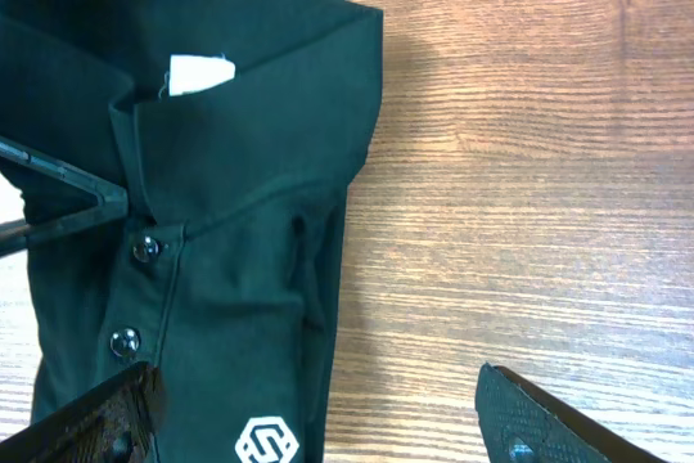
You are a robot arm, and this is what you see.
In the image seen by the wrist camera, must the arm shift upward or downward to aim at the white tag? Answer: up
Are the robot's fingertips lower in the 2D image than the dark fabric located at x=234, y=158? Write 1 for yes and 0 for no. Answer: 1
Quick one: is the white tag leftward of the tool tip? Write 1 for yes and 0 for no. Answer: 1
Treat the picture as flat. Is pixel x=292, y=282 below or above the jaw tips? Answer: above
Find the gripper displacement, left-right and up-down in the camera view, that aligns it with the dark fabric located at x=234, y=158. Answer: 43 millimeters to the left, 17 millimeters up
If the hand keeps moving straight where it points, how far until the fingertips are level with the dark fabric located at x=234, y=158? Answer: 130 millimeters
